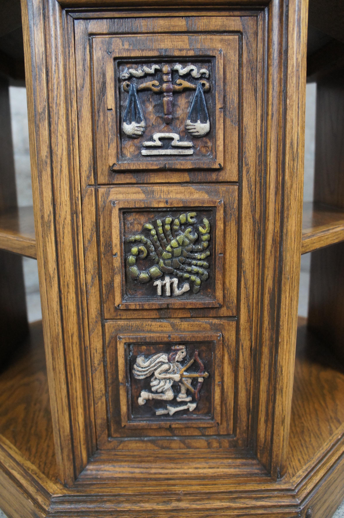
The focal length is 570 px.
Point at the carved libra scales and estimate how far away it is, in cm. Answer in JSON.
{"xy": [168, 91], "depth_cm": 61.1}
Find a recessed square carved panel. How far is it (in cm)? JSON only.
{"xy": [163, 105], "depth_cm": 61.5}
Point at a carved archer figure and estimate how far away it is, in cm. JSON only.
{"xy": [168, 377], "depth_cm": 67.8}
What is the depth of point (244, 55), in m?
0.610
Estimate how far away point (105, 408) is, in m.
0.689
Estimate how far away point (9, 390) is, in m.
0.871
